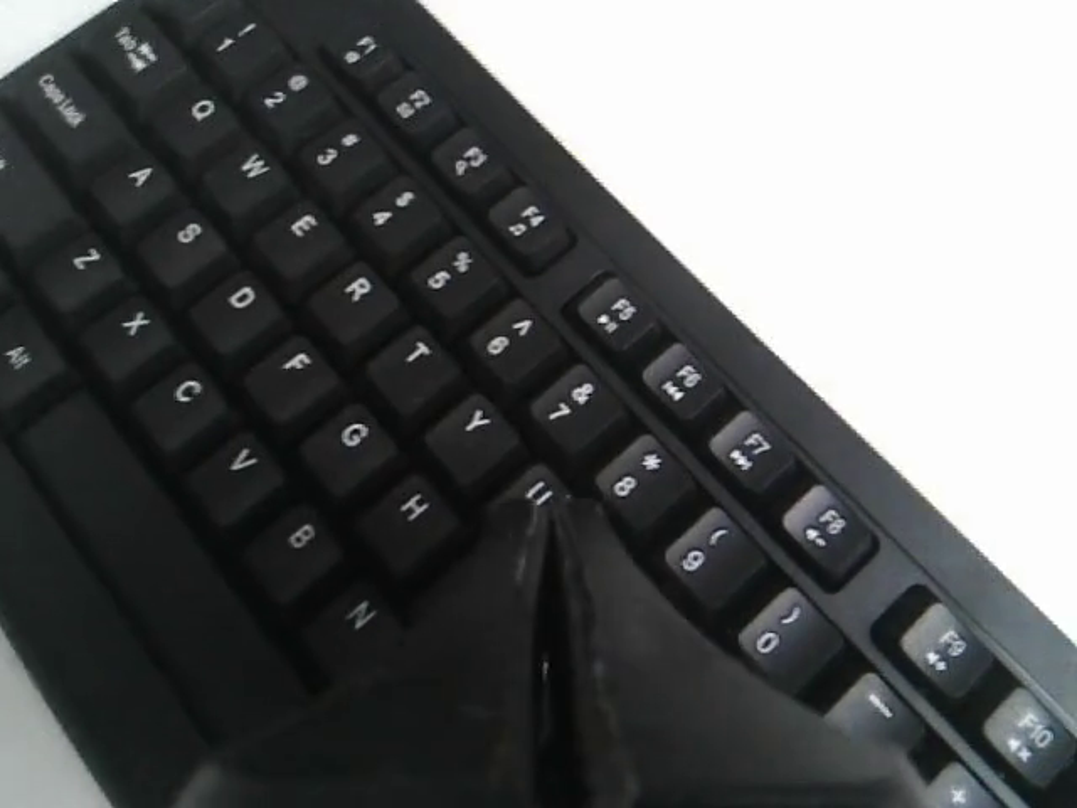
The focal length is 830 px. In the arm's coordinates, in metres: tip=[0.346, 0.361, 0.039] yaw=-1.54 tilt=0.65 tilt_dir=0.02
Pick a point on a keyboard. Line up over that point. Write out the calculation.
Keyboard: pixel (327, 312)
Going straight down, the gripper lands at: (539, 608)
Gap right in the picture ≈ -0.043 m
Gap up in the picture ≈ 0.057 m
Picture right, in the arm's axes = (cos(yaw), sin(yaw)) = (cos(-1.54), sin(-1.54)) = (0.031, -1.000)
Picture up, in the arm's axes = (-sin(yaw), cos(yaw)) = (1.000, 0.031)
Move = gap right * picture right + gap up * picture up = -0.043 * (0.031, -1.000) + 0.057 * (1.000, 0.031) = (0.056, 0.045) m
Target = tip + move = (0.346, 0.361) + (0.056, 0.045) = (0.402, 0.406) m
Distance to move = sqrt(0.056^2 + 0.045^2) = 0.072 m
Lined up before moving (within 0.02 m)? 0.072 >= 0.02, so no
